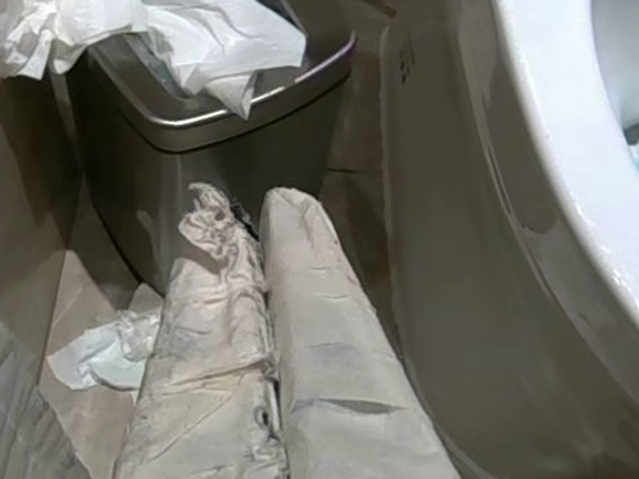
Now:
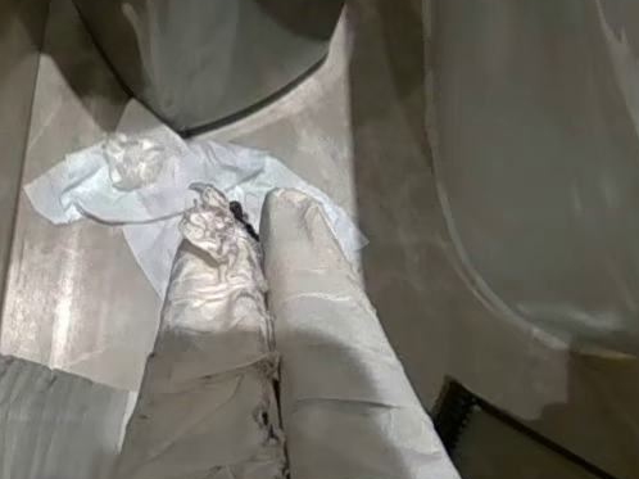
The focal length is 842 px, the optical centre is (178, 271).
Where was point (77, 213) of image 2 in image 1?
[92, 380]
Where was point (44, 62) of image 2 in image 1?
[69, 256]
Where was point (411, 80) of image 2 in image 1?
[379, 272]
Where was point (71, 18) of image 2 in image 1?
[93, 222]
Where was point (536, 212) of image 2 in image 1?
[488, 369]
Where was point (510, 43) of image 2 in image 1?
[451, 230]
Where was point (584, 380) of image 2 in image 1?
out of view
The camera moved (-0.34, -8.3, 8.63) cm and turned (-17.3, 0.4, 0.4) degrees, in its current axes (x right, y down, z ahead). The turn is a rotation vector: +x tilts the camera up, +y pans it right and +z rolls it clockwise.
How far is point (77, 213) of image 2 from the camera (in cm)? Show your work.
In image 1: (92, 380)
Lens distortion: small
With the camera's turn undone = (92, 380) rotated by (17.3, -0.4, -0.4) degrees = (85, 124)
Parallax in y = 124 - 213 = -89 px
Pixels from centre = 124 - 271 = -147 px
Depth = (focal length × move down - pixels from centre × move ahead) / parallax = (842 × (-8.3) - (-147) × 8.63) / (-89) = (-6988.6 - (-1268.61)) / (-89) = -5719.99 / (-89) = 64.3 cm
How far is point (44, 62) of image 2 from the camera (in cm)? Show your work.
In image 1: (69, 256)
Lens distortion: small
With the camera's turn undone = (69, 256) rotated by (17.3, -0.4, -0.4) degrees = (56, -7)
Parallax in y = -7 - 62 = -69 px
Pixels from centre = -7 - 271 = -278 px
Depth = (focal length × move down - pixels from centre × move ahead) / parallax = (842 × (-8.3) - (-278) × 8.63) / (-69) = (-6988.6 - (-2399.14)) / (-69) = -4589.46 / (-69) = 66.5 cm
